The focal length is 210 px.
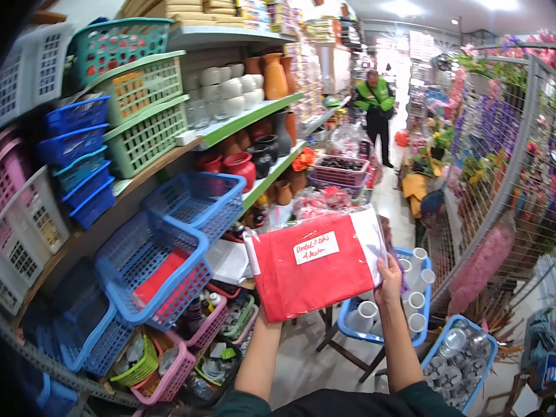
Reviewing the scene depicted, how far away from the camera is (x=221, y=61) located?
102.4cm

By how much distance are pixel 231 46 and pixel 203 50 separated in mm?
195

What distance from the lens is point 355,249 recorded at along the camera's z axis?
433 mm

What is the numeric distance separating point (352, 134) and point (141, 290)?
88.26 inches

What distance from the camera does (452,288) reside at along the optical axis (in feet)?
2.628

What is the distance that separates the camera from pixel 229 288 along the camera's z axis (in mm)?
942

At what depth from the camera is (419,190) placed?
6.388 ft

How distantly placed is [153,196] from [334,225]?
0.804 meters

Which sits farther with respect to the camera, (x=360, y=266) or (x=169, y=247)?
(x=169, y=247)

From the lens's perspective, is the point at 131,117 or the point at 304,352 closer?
the point at 131,117

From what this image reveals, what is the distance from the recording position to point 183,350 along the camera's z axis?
0.538 meters

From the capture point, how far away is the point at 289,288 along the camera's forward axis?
15.56 inches

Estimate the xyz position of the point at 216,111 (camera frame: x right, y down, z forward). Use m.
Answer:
(-0.259, -0.398, 0.789)

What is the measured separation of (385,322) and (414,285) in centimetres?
36.7

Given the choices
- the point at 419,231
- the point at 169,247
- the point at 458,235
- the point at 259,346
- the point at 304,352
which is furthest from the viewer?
the point at 419,231

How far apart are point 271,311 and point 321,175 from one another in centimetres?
137.5

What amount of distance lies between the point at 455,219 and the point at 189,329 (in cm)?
164.5

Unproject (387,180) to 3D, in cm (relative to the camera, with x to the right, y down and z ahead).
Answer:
(142.2, -37.5, 251.3)

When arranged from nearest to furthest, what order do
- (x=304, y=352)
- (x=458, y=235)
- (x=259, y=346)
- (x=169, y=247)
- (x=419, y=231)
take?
1. (x=259, y=346)
2. (x=169, y=247)
3. (x=458, y=235)
4. (x=304, y=352)
5. (x=419, y=231)

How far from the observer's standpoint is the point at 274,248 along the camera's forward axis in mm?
411

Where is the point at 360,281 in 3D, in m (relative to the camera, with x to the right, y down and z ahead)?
(0.168, 0.153, 0.399)

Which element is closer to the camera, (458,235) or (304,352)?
(458,235)

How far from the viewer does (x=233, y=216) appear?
31.22 inches
